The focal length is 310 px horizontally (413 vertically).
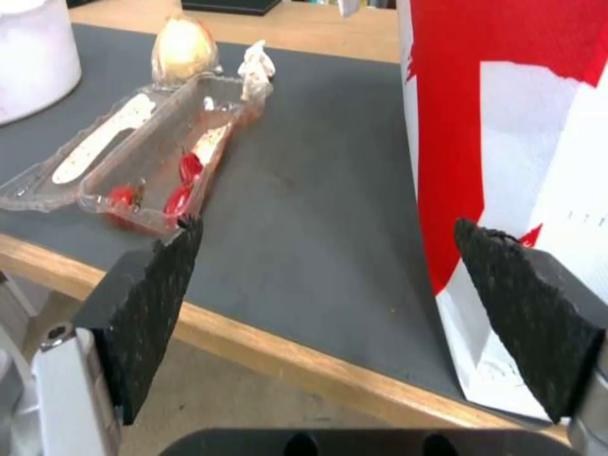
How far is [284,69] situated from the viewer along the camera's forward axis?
0.47 m

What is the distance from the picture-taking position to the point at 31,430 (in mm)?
63

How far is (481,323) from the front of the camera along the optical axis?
16.0 cm

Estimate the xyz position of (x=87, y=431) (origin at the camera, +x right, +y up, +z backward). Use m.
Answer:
(-0.041, -0.028, -0.057)

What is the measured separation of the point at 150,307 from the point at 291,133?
0.29 m

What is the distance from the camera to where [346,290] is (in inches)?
9.05

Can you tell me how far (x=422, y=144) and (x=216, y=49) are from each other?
0.37 meters

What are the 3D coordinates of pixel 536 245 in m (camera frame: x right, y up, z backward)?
(0.097, -0.005, -0.130)

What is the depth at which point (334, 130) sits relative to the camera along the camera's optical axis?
368mm

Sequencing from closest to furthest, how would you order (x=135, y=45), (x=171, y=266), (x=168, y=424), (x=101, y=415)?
(x=101, y=415) < (x=171, y=266) < (x=135, y=45) < (x=168, y=424)

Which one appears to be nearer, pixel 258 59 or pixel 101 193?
pixel 101 193

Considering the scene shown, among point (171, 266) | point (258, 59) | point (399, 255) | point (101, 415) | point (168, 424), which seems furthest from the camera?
point (168, 424)

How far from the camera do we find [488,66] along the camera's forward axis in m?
0.13

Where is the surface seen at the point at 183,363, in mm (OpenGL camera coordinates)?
(-398, -328, -1000)

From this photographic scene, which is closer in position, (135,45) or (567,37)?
(567,37)

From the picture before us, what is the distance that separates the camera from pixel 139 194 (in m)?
0.26

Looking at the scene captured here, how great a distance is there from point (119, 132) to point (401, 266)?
311mm

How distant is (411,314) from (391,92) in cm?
28.7

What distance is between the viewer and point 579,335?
2.89 inches

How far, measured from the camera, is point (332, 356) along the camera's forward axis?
19.8 centimetres

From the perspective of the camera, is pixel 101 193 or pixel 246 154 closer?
pixel 101 193

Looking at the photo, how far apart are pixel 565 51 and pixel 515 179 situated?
3.8cm

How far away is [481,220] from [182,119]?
316 millimetres
